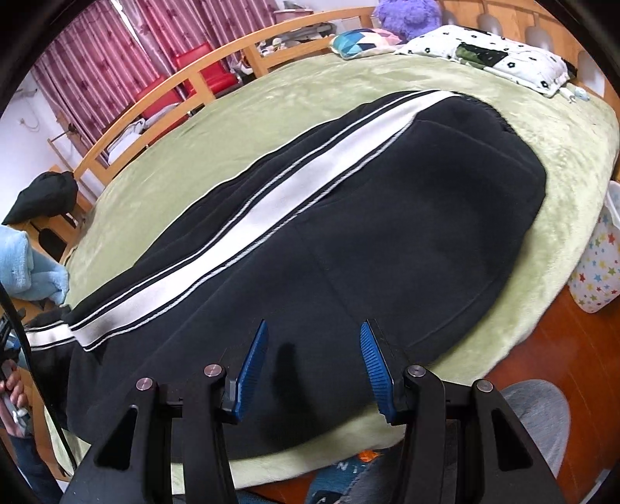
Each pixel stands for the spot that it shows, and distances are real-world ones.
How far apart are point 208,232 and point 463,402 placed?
0.256 meters

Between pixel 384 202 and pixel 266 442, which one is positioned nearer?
pixel 266 442

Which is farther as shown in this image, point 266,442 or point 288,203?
point 288,203

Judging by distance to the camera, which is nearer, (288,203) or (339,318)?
(339,318)

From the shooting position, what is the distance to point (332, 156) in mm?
222

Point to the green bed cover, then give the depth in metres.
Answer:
[217, 131], 0.562 metres

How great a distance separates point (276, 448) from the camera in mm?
133

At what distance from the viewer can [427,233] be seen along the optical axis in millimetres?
167

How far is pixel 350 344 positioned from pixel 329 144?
189mm

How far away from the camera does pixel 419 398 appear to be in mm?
61

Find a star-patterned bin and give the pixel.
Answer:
(600, 264)

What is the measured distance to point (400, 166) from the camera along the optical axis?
0.201 meters

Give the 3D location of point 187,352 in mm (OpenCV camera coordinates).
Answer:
(-107, 74, 172)

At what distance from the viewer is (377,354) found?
90 mm

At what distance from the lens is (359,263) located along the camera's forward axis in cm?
17.2

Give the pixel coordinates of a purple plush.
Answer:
(407, 15)

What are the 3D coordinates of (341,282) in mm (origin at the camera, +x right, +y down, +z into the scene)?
(20, 13, 170)

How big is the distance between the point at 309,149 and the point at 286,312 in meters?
0.163

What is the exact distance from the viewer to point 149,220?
1.331ft

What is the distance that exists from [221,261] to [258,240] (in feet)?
0.140
